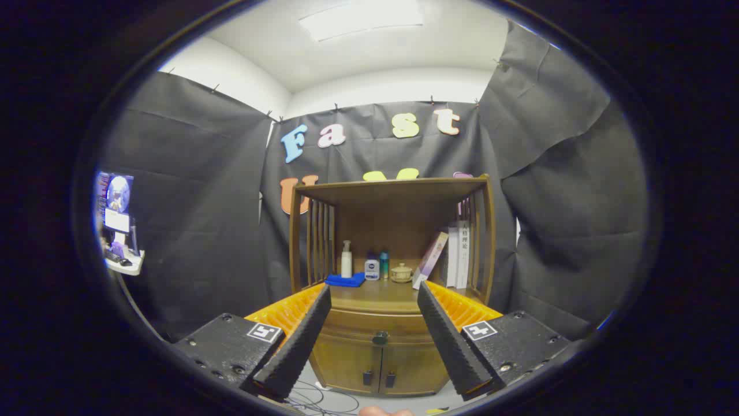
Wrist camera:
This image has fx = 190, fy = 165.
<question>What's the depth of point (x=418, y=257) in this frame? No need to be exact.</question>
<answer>756 millimeters</answer>
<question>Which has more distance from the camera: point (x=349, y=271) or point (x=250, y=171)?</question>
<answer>Point (x=250, y=171)</answer>
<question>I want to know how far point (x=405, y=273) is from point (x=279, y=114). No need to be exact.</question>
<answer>2634 millimeters</answer>
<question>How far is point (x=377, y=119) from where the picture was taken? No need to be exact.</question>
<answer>1302 millimeters</answer>
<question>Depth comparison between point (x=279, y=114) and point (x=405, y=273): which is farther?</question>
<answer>Point (x=279, y=114)</answer>
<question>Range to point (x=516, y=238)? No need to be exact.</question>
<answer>895 millimeters</answer>
